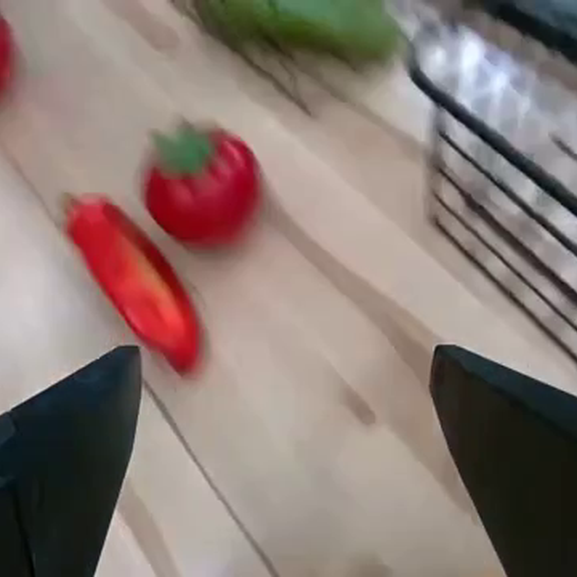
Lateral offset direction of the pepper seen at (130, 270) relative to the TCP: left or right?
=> left
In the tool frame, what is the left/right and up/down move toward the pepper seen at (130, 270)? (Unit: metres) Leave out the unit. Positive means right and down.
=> (-0.076, 0.038)
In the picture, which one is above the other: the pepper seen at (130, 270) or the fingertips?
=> the pepper seen at (130, 270)
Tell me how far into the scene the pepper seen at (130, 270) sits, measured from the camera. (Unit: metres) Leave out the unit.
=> 0.286
